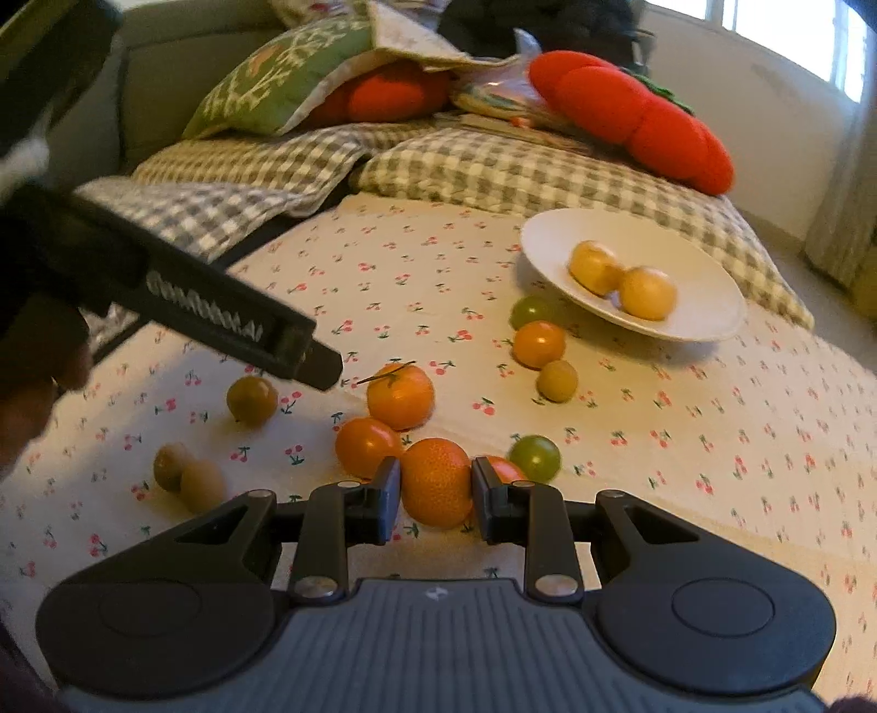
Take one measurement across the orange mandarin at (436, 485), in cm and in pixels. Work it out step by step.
Physical size ≈ 3.3 cm
Endpoints: (434, 437), (438, 528)
Size in pixels = √((438 - 434)² + (528 - 437)²) = 91 px
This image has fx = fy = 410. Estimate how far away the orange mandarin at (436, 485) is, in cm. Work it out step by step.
Depth = focal length · physical size / size in pixels = 410 · 3.3 / 91 = 14.9 cm
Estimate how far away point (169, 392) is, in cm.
24.2
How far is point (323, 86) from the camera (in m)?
0.47
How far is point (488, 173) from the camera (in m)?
0.44
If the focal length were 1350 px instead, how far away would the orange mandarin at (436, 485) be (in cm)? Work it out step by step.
Depth = focal length · physical size / size in pixels = 1350 · 3.3 / 91 = 49.0 cm
